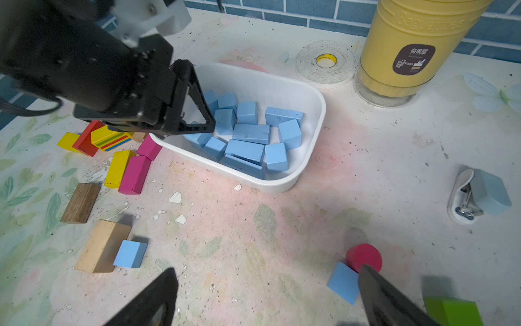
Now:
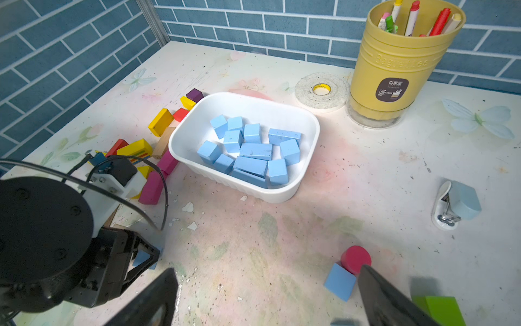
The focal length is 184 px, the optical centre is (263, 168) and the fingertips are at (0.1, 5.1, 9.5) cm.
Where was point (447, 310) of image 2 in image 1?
[465, 313]
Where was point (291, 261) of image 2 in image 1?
[290, 258]
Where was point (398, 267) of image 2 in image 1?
[409, 265]
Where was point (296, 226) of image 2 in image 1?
[297, 219]
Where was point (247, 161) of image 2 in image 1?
[241, 145]
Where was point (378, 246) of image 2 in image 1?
[388, 242]
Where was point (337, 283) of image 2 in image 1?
[342, 283]
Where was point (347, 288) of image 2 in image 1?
[353, 289]
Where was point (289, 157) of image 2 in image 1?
[289, 141]
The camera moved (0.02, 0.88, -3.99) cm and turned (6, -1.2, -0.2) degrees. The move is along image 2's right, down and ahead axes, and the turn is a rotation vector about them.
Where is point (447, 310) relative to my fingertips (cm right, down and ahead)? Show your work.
In image 1: (465, 313)
Lens distortion: small
With the camera's turn undone = (465, 313) rotated by (-6, 1.2, 0.2) degrees = (494, 352)
Disparity in x = 494 - 447 = 47 px
Pixels from centre = 494 - 263 = 231 px
Depth = (focal length * move right - pixels from centre * move ahead) / disparity = (184 * 0.02 - 231 * (-3.99)) / 47 = (3.68 - (-921.69)) / 47 = 925.37 / 47 = 19.7 cm
Right of the camera ~ 19.9 cm
Down from the camera ~ 14.2 cm
Offset = (right, down, depth) - fingertips = (19.9, 14.2, 19.7) - (0.1, 5.1, 9.5) = (19.8, 9.1, 10.2) cm
Would closing now pinch that exact spot? no
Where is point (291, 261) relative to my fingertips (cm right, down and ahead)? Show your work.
In image 1: (290, 258)
Lens distortion: small
With the camera's turn undone = (290, 258) rotated by (-6, 1.2, 0.2) degrees = (295, 284)
Disparity in y = 284 - 261 = 23 px
Pixels from centre = 284 - 168 = 116 px
Depth = (focal length * move down - pixels from centre * move ahead) / disparity = (184 * 0.88 - 116 * (-3.99)) / 23 = (161.92 - (-462.84)) / 23 = 624.76 / 23 = 27.2 cm
Right of the camera ~ 4.1 cm
Down from the camera ~ 12.7 cm
Offset = (right, down, depth) - fingertips = (4.1, 12.7, 27.2) - (0.1, 5.1, 9.5) = (4.0, 7.6, 17.7) cm
Would closing now pinch that exact spot? no
